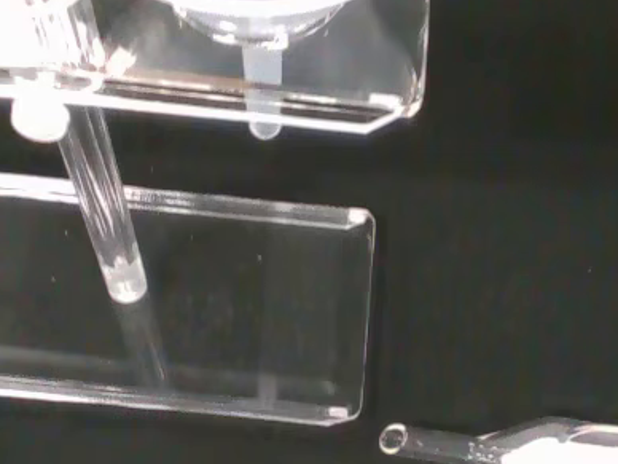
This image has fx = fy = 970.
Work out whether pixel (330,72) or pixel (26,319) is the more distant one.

Pixel (26,319).

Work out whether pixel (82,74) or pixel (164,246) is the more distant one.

Pixel (164,246).

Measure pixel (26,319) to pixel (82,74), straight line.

About 19.1cm.

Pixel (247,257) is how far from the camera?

About 41.4cm.

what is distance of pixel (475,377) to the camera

About 39.0cm.

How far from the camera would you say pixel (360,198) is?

About 43.3cm.

